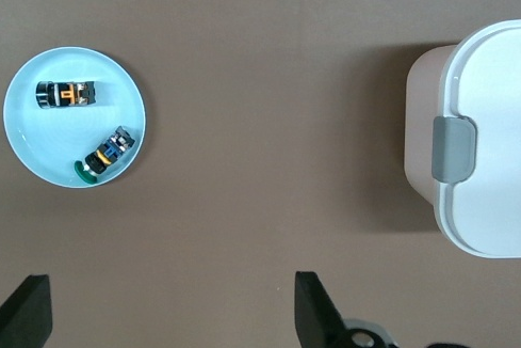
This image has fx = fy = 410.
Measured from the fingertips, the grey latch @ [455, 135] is 0.35 metres away.
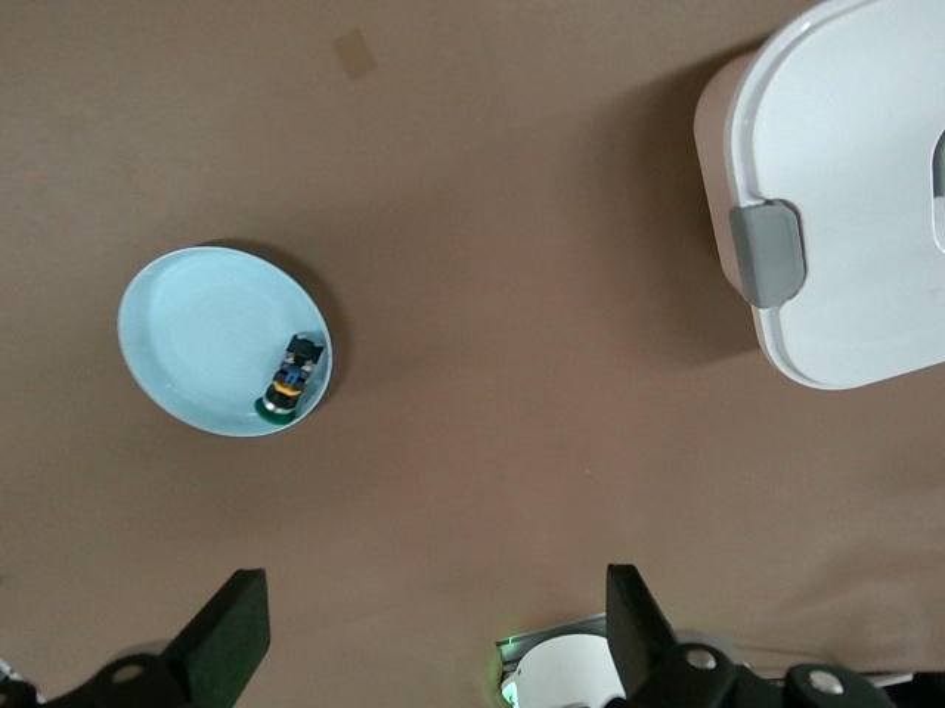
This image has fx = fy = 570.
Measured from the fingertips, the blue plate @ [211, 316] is 0.43 metres away.
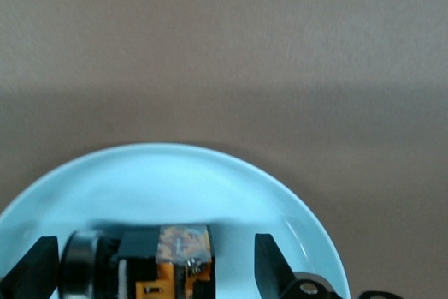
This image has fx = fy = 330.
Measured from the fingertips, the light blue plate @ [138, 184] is 0.03 metres away.
